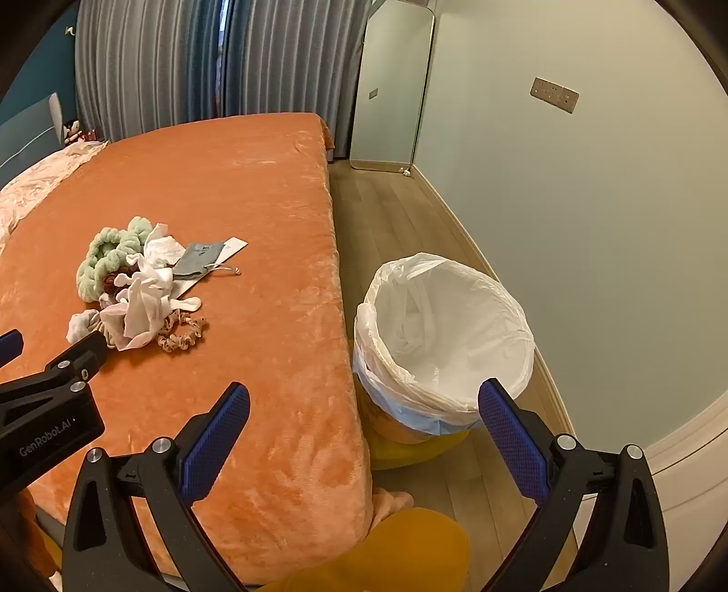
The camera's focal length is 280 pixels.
What distance separates the spot at x=284, y=254 from the camera? (Unit: metres) Number only. Answer: 0.449
Hey, which is nearer the camera, the spot at x=343, y=208 or the bin? Answer: bin
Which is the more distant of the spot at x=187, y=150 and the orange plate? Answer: no orange plate visible
